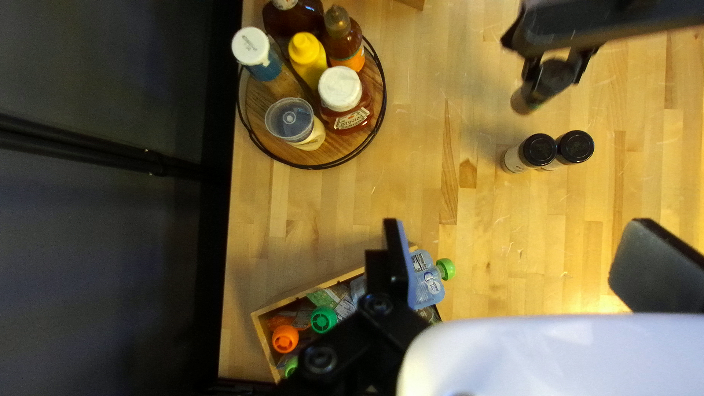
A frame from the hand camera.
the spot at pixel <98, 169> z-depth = 22.8 inches.
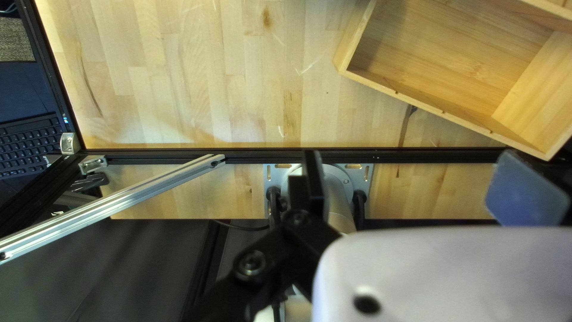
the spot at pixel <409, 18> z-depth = 16.2 inches.
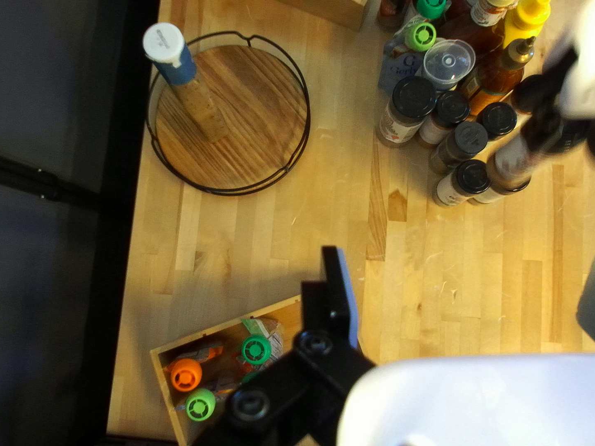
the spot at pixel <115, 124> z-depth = 35.0 inches.
